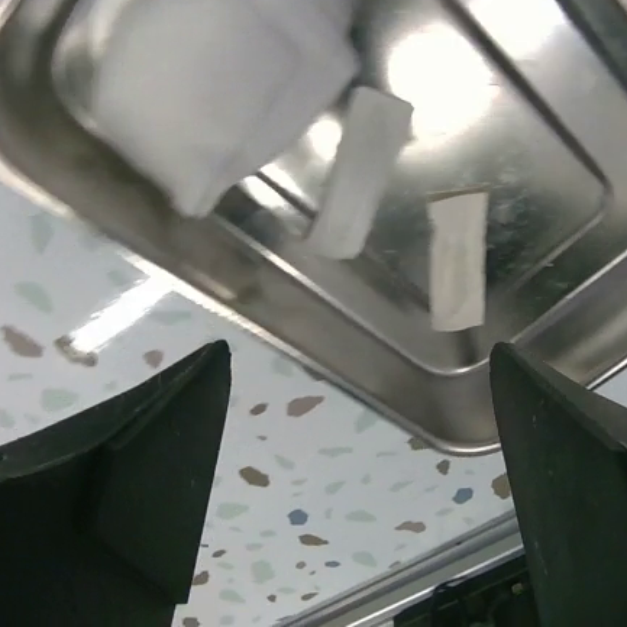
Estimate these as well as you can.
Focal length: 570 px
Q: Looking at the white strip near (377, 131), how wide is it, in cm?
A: I'd estimate 2.1 cm.
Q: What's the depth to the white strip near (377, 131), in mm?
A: 210 mm, roughly.
